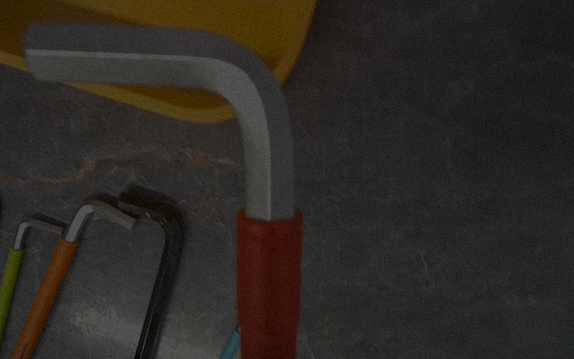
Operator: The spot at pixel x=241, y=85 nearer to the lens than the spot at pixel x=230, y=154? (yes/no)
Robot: yes
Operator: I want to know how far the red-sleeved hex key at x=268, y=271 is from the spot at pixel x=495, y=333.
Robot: 21.6 centimeters
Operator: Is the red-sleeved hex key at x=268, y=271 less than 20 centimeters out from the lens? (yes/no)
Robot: yes
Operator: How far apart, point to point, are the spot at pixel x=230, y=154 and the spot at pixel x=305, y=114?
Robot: 5.2 centimeters
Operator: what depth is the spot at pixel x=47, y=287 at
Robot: 23.8 centimeters
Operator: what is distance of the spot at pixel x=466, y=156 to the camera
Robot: 23.9 centimeters
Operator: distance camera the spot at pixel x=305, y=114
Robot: 24.2 centimeters
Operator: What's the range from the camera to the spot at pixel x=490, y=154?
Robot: 23.9 centimeters
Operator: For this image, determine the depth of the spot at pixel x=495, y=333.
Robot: 23.8 centimeters
